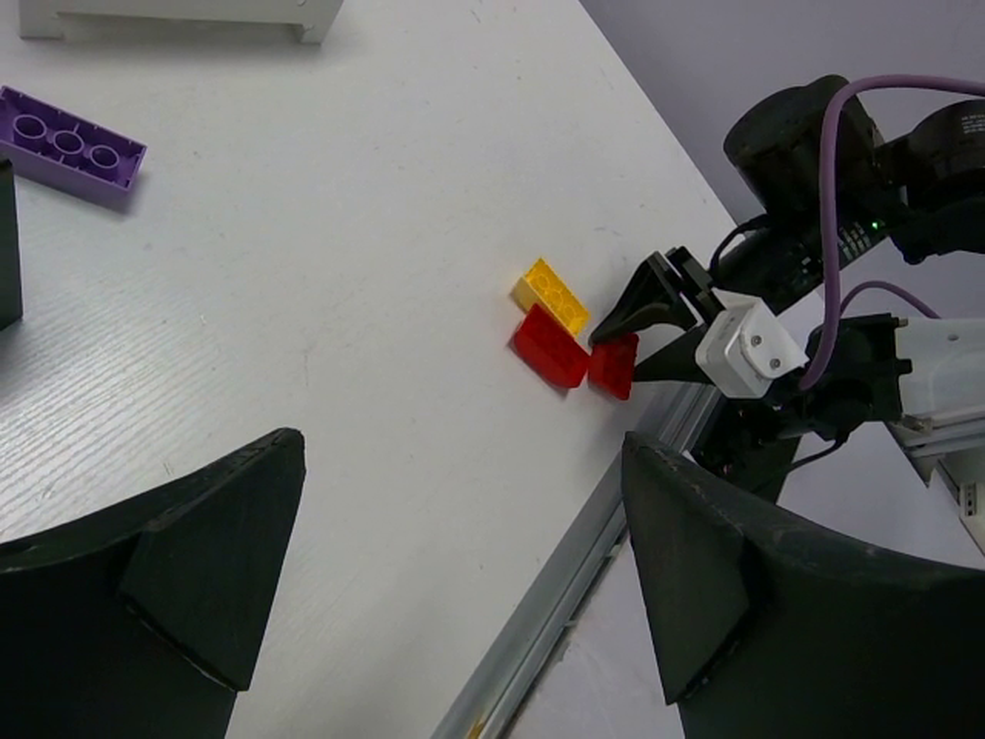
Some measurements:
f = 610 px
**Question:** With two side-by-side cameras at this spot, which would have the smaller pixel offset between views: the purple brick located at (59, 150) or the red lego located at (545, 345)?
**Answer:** the red lego

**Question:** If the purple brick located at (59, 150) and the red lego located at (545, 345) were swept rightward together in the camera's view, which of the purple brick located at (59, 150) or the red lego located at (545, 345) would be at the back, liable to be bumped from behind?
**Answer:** the purple brick

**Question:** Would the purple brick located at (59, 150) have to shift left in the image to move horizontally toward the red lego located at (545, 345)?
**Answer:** no

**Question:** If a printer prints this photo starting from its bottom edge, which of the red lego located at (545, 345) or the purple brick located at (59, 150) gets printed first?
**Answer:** the red lego

